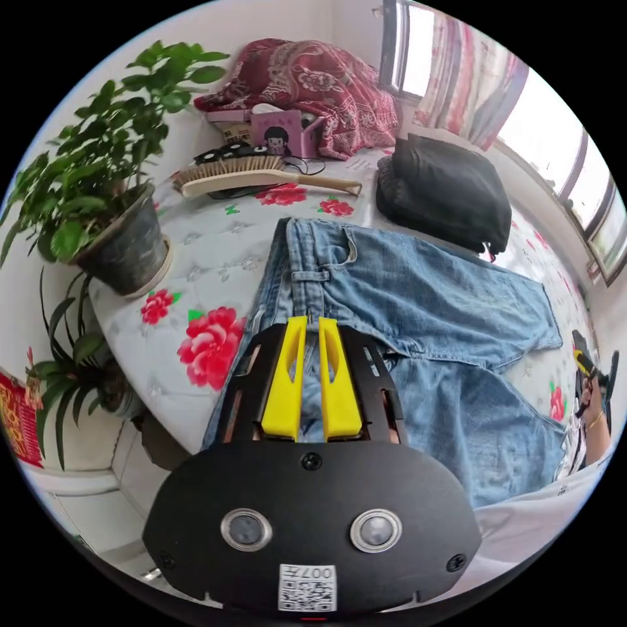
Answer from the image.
Seen from the camera, point [228, 185] lies at a depth of 42 cm.
Measured from the camera, the farther of point [424, 177] and point [281, 172] is point [281, 172].
The depth of point [227, 170] is 41 cm.
The range from the camera to point [437, 181] is 32 cm.
